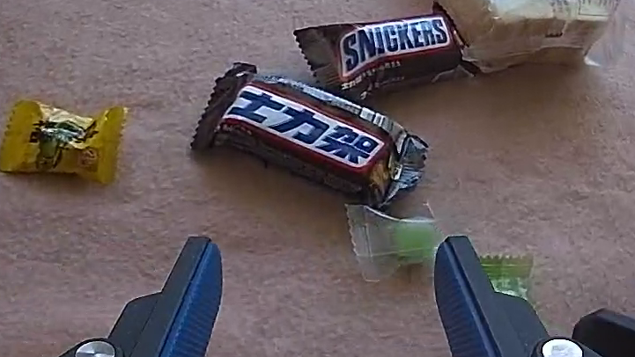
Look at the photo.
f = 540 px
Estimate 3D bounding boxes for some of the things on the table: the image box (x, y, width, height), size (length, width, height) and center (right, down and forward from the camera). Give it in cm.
1. snickers bar: [192, 63, 236, 145], [8.1, 3.2, 1.8], [-0.1, -1.3, 19.1] cm

